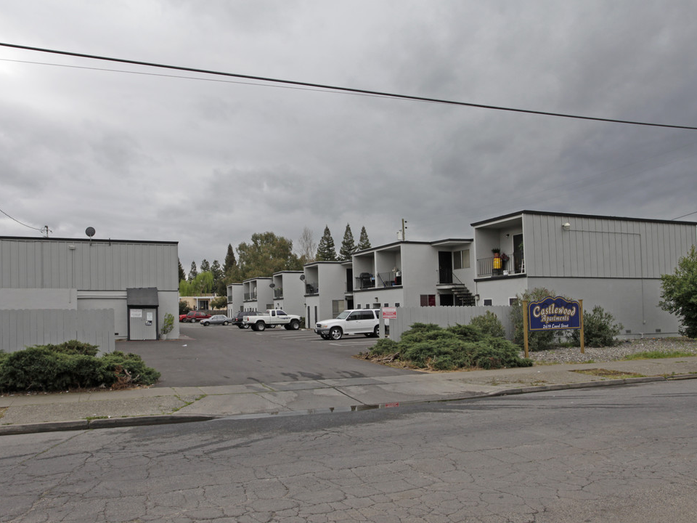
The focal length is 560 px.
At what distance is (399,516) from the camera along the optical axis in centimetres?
491

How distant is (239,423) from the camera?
31.0 feet

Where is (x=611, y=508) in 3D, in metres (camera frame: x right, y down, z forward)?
(2.39, 2.24, 5.14)

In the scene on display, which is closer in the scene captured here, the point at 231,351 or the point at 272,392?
the point at 272,392

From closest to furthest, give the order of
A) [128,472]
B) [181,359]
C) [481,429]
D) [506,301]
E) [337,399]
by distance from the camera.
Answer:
[128,472], [481,429], [337,399], [181,359], [506,301]

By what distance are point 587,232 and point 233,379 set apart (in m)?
19.2

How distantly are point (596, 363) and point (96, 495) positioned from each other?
1606 centimetres

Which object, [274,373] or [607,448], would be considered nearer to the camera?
[607,448]

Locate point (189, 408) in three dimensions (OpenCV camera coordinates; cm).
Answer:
(-310, 287, 1073)

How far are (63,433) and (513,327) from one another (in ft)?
58.8

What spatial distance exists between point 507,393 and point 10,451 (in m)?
9.83

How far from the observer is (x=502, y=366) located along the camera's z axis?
17.1 metres

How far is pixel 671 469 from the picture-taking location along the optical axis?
250 inches

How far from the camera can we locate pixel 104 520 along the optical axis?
487cm

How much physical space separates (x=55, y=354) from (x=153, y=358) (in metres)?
8.01

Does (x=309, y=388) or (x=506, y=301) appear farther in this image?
(x=506, y=301)

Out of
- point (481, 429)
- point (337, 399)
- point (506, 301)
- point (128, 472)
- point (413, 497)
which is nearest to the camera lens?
point (413, 497)

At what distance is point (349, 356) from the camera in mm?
21137

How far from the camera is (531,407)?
1080 cm

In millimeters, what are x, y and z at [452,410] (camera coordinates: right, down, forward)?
(1978, 2831, 10675)

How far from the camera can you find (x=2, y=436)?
8.74 metres

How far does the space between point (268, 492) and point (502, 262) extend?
25.2 meters

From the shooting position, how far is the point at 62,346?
13.4 metres
